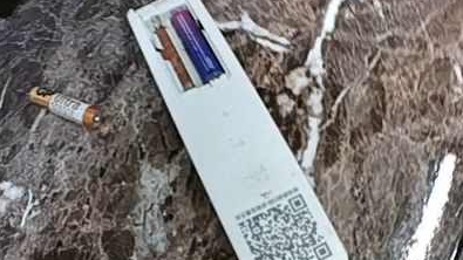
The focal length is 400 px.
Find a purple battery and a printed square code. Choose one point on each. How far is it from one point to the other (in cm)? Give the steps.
Purple battery: at (203, 57), depth ≈ 17.1 cm
Printed square code: at (284, 239), depth ≈ 13.6 cm
Offset in the image plane ≈ 7.6 cm
Depth offset = 17.1 - 13.6 = 3.5 cm
Total distance = sqrt(offset in the image plane^2 + depth offset^2) = sqrt(7.6^2 + 3.5^2) = 8.4 cm
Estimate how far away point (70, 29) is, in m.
0.216
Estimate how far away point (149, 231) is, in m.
0.167
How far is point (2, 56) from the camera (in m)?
0.218
